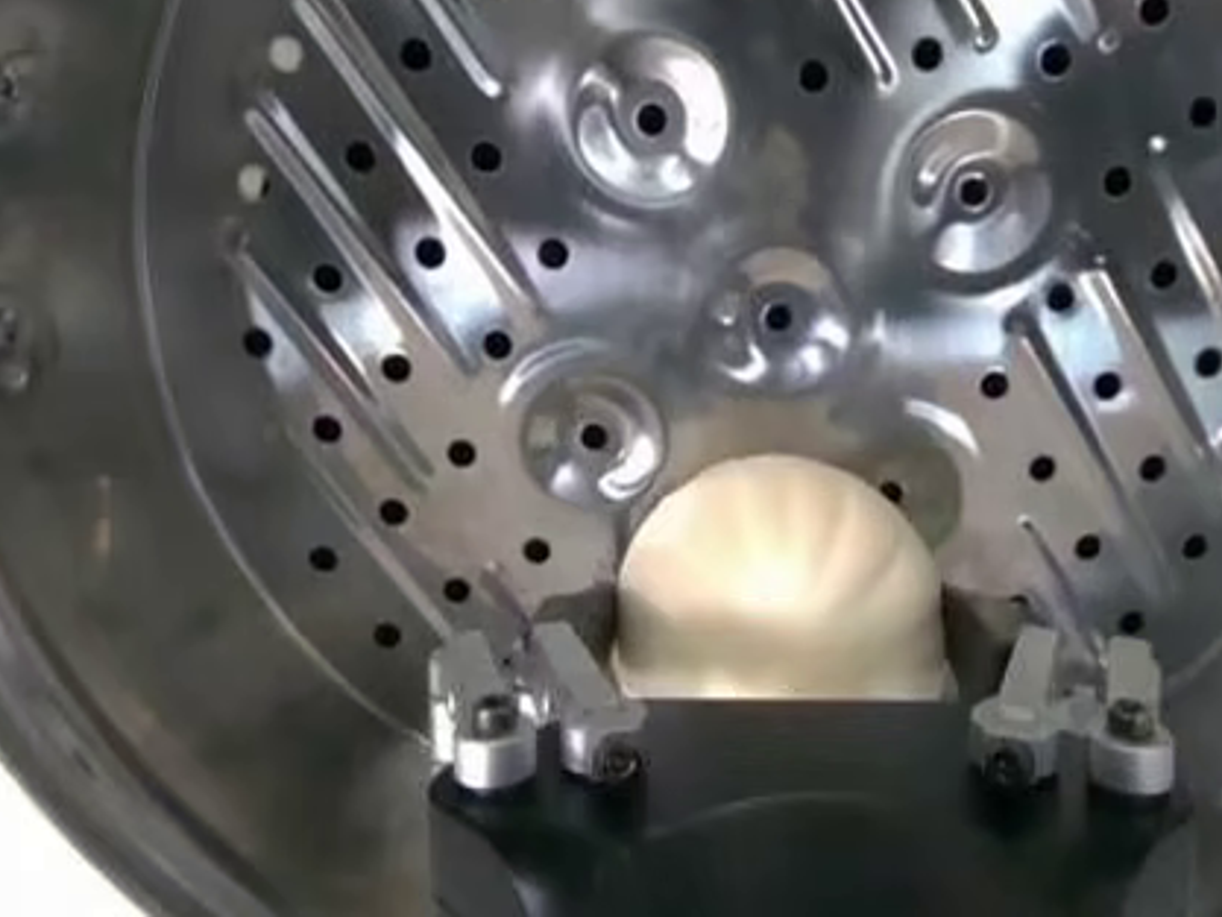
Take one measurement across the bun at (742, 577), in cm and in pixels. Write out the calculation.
Physical size ≈ 7.7 cm
Edge pixels: (619, 577), (939, 577)
Size in pixels = 939 - 619 = 320 px
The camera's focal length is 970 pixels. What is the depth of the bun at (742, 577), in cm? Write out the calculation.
Distance = focal length * physical size / size in pixels = 970 * 7.7 / 320 = 23.3 cm
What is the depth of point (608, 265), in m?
0.217
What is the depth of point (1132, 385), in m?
0.226
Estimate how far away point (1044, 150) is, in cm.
21.2
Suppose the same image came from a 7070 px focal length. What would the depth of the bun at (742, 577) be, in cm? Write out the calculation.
Distance = focal length * physical size / size in pixels = 7070 * 7.7 / 320 = 170.1 cm
